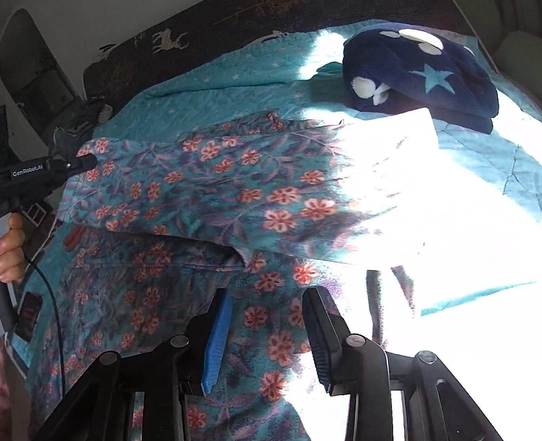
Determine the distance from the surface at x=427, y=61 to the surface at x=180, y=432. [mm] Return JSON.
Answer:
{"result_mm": 360}
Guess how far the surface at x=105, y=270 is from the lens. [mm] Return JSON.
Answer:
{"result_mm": 230}
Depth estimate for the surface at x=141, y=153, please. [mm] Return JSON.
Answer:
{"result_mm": 233}
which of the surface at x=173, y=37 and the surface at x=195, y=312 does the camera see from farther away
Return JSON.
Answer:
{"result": "surface at x=173, y=37"}
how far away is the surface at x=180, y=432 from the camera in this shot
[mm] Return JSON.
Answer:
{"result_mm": 39}
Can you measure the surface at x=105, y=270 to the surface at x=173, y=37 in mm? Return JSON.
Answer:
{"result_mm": 1164}
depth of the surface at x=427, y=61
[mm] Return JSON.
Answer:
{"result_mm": 201}
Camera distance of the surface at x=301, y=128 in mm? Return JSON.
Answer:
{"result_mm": 274}
